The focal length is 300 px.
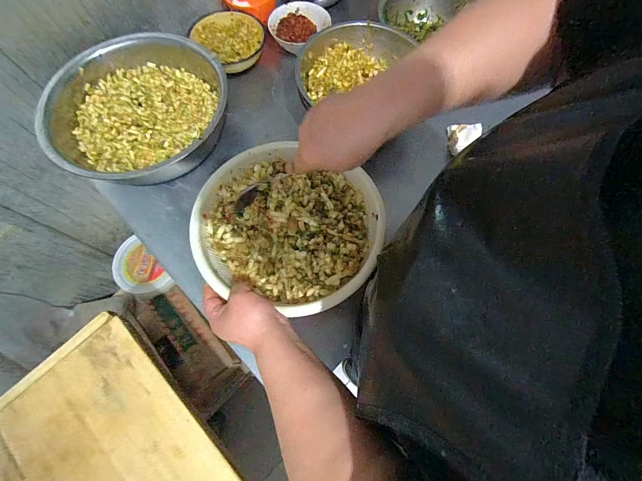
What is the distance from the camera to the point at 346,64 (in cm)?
61.1

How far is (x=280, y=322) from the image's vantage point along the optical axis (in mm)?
351

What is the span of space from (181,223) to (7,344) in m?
0.728

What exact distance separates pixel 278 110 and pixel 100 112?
363 mm

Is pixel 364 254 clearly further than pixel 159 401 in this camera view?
No

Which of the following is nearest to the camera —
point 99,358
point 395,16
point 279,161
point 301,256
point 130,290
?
point 301,256

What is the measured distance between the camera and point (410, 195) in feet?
2.187

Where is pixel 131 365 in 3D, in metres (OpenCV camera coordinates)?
(-0.355, 0.235, 0.553)

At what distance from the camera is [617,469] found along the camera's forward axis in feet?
0.702

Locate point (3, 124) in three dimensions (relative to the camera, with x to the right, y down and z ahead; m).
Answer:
(-0.676, -0.246, 0.628)

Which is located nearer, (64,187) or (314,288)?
(314,288)

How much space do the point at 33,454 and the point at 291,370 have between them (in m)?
0.543

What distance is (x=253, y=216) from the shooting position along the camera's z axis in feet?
1.422

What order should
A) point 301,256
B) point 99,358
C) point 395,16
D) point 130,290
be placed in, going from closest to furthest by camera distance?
1. point 301,256
2. point 99,358
3. point 395,16
4. point 130,290

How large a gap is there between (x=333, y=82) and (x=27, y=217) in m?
0.864

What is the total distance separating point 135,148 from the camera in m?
0.599

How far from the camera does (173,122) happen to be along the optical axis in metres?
0.646

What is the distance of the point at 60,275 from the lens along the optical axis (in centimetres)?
100.3

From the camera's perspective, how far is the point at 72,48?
62.2cm

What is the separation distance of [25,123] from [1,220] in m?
0.271

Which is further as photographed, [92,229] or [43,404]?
[92,229]

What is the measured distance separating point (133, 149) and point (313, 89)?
1.257 feet

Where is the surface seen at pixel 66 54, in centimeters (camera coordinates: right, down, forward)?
(-53.6, -39.1, 62.1)
